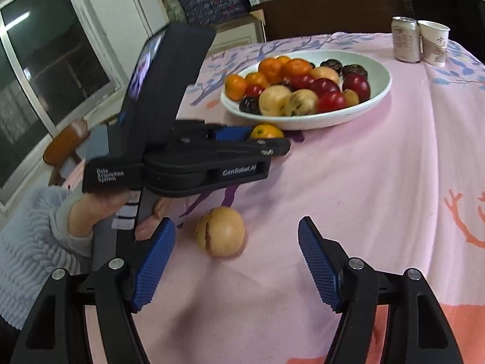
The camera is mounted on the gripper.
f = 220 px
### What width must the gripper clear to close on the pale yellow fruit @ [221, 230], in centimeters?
3.8 cm

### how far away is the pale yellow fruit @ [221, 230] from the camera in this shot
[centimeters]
14.9 cm

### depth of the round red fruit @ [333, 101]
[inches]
7.8 in

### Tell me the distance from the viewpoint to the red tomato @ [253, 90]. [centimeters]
29.5 cm

